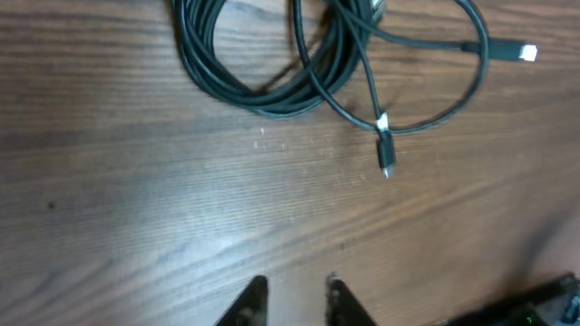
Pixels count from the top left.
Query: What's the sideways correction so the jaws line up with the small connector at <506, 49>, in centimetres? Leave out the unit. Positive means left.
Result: -12.3
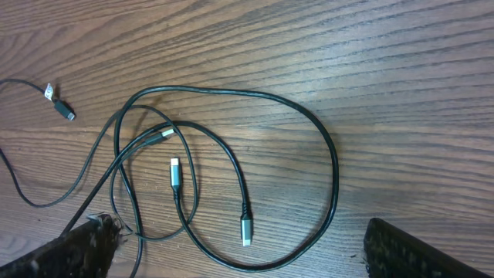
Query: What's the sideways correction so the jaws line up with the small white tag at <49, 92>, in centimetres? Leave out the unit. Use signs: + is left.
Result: +23.6
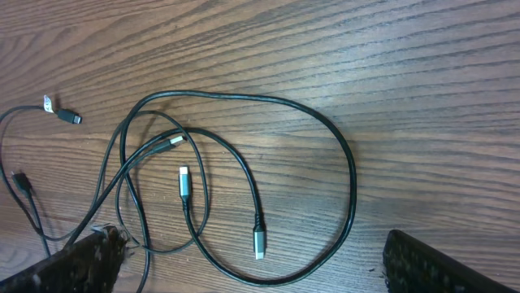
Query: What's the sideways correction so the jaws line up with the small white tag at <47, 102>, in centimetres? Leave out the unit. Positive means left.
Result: +25.1
